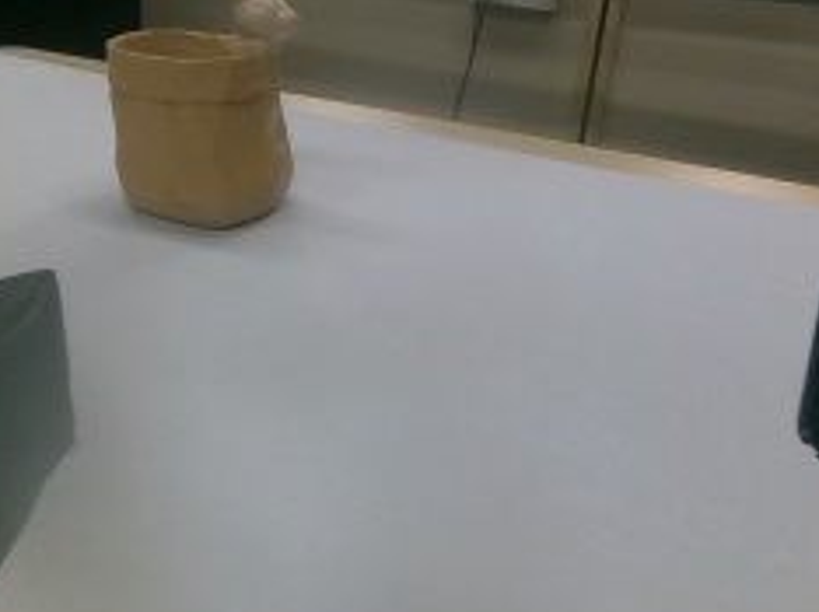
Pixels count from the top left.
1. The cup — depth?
about 33.8cm
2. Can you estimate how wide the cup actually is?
about 7.5cm
